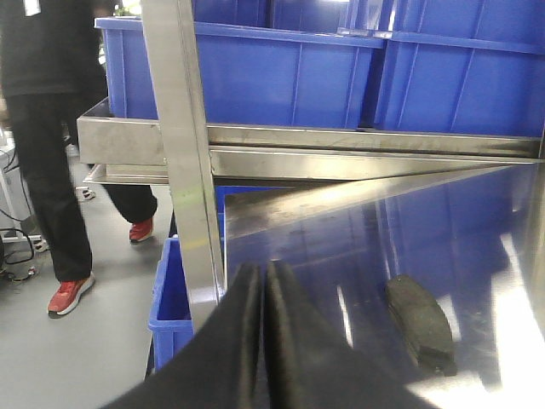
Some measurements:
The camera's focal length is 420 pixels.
The camera depth at the person seen at (47, 128) is 50.6 inches.
In the depth comparison of point (451, 332) and point (211, 283), the closer one is point (451, 332).
The range offset of point (25, 325) beyond point (301, 216) is 37.4 inches.
In camera coordinates, point (166, 51) has a depth of 21.9 inches.
Along the camera's viewing axis, point (482, 167) is 27.3 inches out.
Taking depth into account, point (25, 325) and the person seen at (47, 128) are 28.7 inches apart.
The camera depth at point (440, 98) is 28.8 inches.
